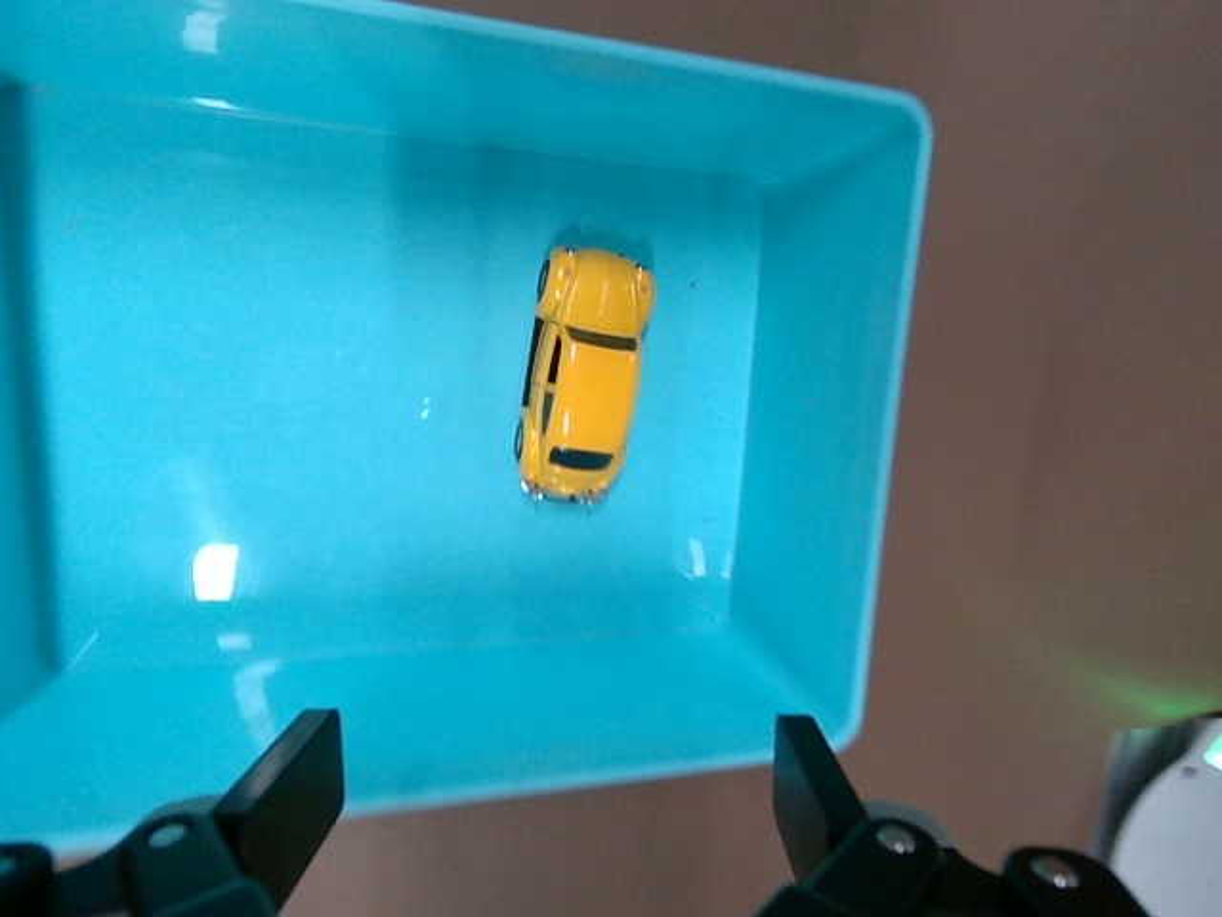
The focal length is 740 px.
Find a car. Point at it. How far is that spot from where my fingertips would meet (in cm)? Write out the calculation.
Where the fingertips would meet: pixel (567, 730), depth ~ 16.4 cm
Car: pixel (596, 295), depth ~ 30.0 cm
Ahead = object depth - fingertip depth = 30.0 - 16.4 = 13.6 cm
Right of the fingertips ~ 0.3 cm
Down from the fingertips ~ -12.7 cm
Distance = sqrt(ahead**2 + right**2 + down**2) = sqrt(13.6**2 + 0.3**2 + (-12.7)**2) = 18.6 cm
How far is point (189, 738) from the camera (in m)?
0.260
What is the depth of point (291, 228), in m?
0.289
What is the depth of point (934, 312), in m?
0.381
